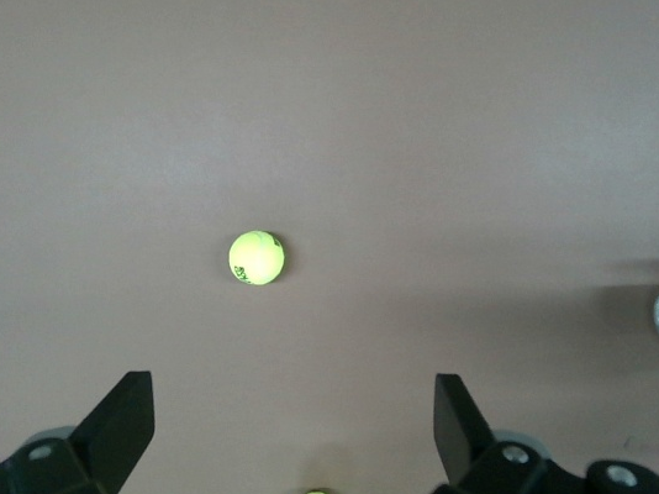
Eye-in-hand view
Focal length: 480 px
You're trying to reach the tennis ball. Move left or right?
left
Is the tennis ball beyond where the jaws end up after a 770 mm advance along their pointing direction? Reply YES or NO.
NO
